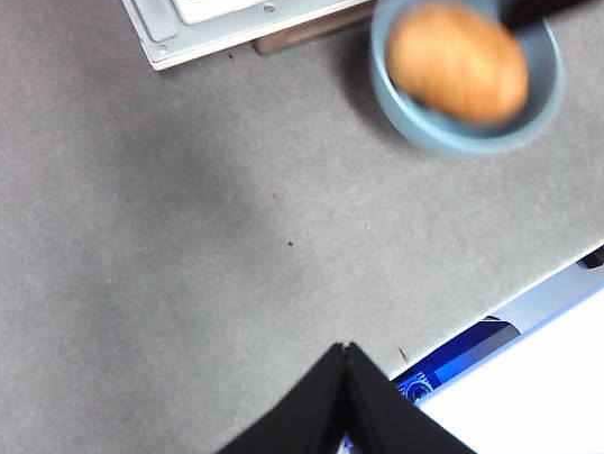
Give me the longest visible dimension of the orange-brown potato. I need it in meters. 0.098 metres
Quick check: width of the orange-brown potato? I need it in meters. 0.065 metres
